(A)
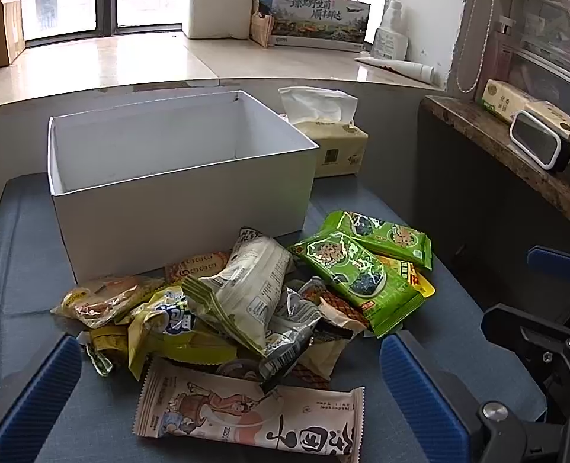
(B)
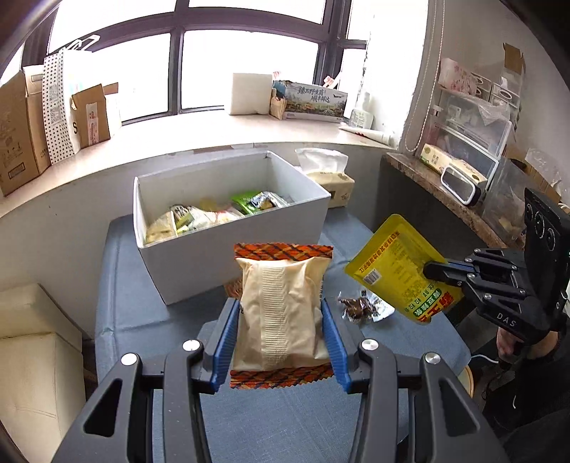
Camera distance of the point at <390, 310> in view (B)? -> 310 mm
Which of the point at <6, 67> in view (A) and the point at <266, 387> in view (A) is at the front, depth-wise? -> The point at <266, 387> in view (A)
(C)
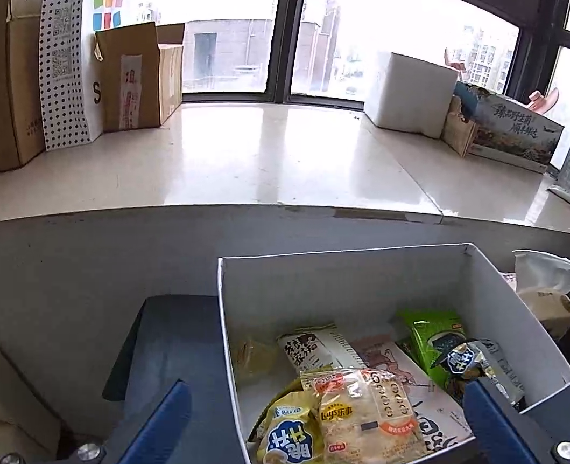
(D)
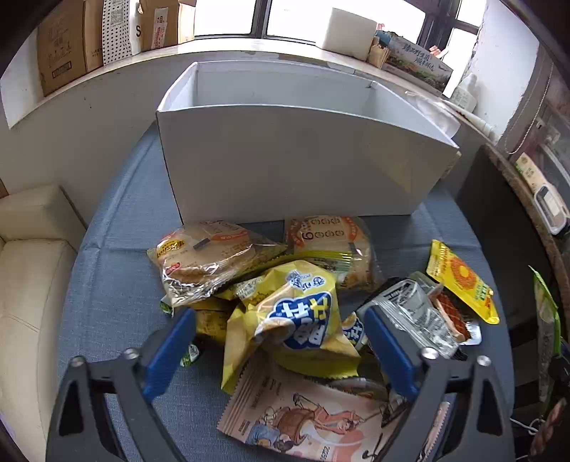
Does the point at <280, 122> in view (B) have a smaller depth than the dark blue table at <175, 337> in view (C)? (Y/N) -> N
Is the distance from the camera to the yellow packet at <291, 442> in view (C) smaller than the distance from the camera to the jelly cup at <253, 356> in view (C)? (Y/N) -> Y
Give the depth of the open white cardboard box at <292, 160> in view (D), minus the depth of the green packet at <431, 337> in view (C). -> -170 mm
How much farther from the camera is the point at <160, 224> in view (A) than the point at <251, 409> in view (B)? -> 144 mm
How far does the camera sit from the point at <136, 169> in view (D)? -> 239 mm
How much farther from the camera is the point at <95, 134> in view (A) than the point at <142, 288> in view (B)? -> 139 mm
